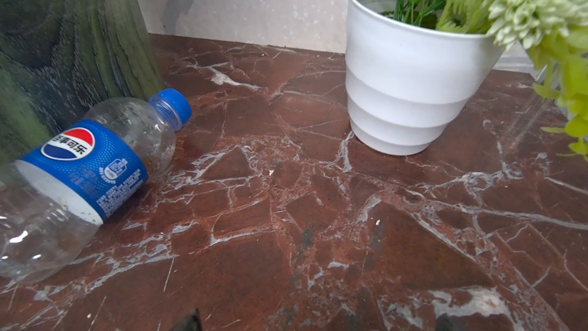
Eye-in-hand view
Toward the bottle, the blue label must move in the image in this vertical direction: down.
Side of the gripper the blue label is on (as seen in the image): left
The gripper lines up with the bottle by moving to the left.
